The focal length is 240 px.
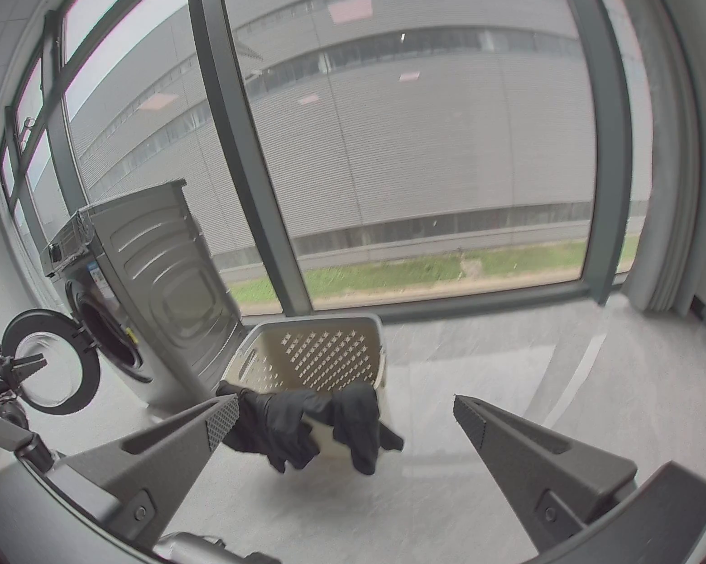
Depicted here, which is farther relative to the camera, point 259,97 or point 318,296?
point 318,296

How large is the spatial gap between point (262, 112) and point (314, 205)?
1.403 ft

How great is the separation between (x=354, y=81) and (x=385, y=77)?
0.358 ft

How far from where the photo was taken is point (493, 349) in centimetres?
81.4

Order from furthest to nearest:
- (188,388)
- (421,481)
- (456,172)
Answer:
(456,172) → (188,388) → (421,481)

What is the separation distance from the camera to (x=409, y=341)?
0.966m

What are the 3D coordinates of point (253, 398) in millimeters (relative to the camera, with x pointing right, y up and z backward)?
(-211, -252, -448)

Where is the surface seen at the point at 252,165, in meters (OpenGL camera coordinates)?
(-0.374, 0.441, -0.786)

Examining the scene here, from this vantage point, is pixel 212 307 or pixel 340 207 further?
pixel 340 207

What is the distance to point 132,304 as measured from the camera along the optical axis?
0.462 metres

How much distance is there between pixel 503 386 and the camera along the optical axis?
675 mm

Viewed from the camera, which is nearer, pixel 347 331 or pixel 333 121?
pixel 347 331

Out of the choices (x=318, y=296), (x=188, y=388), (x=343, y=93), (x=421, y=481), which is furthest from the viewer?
(x=318, y=296)

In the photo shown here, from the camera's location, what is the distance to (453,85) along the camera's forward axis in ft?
2.102

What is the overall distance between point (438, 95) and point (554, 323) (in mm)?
1011

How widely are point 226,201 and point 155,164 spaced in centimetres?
48.4

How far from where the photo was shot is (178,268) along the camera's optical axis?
632mm

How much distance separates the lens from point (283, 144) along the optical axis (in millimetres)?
813

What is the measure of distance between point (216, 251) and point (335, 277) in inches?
24.52

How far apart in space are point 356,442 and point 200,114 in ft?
4.103

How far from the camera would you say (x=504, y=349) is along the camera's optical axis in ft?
2.625

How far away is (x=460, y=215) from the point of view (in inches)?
34.64

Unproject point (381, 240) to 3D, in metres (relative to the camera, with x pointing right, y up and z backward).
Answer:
(0.120, 0.175, -0.976)
